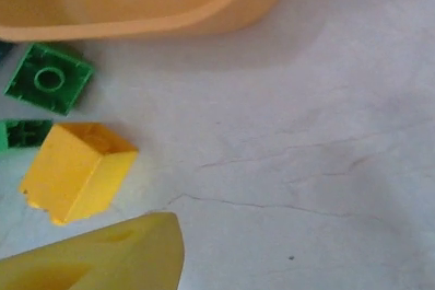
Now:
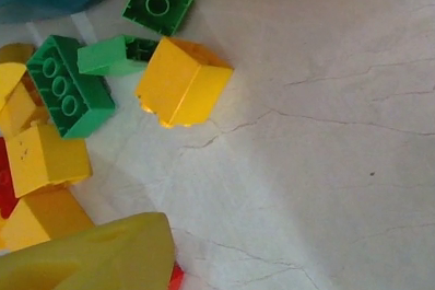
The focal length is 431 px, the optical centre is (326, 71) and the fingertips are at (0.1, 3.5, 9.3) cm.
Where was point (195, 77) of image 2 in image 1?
[95, 169]
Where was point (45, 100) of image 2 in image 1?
out of view
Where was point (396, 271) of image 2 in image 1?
out of view
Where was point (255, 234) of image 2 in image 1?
out of view
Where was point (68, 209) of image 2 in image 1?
out of view
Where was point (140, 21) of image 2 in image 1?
[27, 98]
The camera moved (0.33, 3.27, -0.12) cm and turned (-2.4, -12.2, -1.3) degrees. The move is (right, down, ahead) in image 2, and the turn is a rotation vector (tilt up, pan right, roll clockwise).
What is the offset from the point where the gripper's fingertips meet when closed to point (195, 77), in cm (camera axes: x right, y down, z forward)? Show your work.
Same point in image 1: (95, 169)
Lens distortion: small
Corrected for the turn = (95, 169) rotated by (2.4, 12.2, 1.3) degrees = (202, 139)
Parallax in y = 139 - 77 = 62 px
Pixels from centre = 139 - 71 = 68 px
Depth = (focal length * move down - pixels from centre * move ahead) / parallax = (431 * 3.27 - 68 * (-0.12)) / 62 = (1409.37 - (-8.16)) / 62 = 1417.53 / 62 = 22.9 cm
Right of the camera = (x - centre x) * depth / focal length = (195 - 326) * 22.9 / 431 = -7.0 cm
Down from the camera = (y - centre y) * depth / focal length = (77 - 71) * 22.9 / 431 = 0.3 cm
From the fingertips = (right, down, depth) - fingertips = (-7.0, 0.3, 22.9) - (0.1, 3.5, 9.3) = (-7.1, -3.2, 13.6) cm
Would closing now pinch that exact spot? no
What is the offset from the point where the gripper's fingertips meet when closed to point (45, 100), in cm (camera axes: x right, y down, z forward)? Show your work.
Same point in image 1: out of view, so can't triangulate
Depth ≈ 28.0 cm
Right of the camera ≈ -18.5 cm
Down from the camera ≈ 1.9 cm
From the fingertips = (right, down, depth) - fingertips = (-18.5, 1.9, 28.0) - (0.1, 3.5, 9.3) = (-18.6, -1.6, 18.7) cm
Would closing now pinch that exact spot? no
